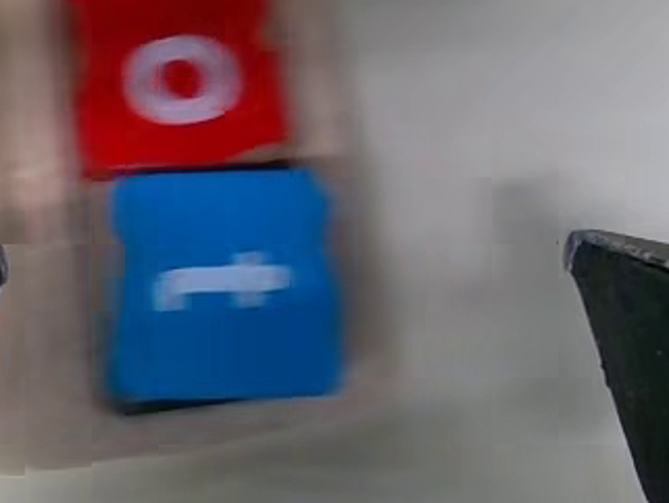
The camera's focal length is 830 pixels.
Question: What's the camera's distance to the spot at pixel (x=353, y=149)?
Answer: The camera is 6 inches from the spot at pixel (x=353, y=149).

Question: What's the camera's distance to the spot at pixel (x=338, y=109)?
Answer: The camera is 6 inches from the spot at pixel (x=338, y=109).

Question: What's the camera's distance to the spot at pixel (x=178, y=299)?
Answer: The camera is 5 inches from the spot at pixel (x=178, y=299).

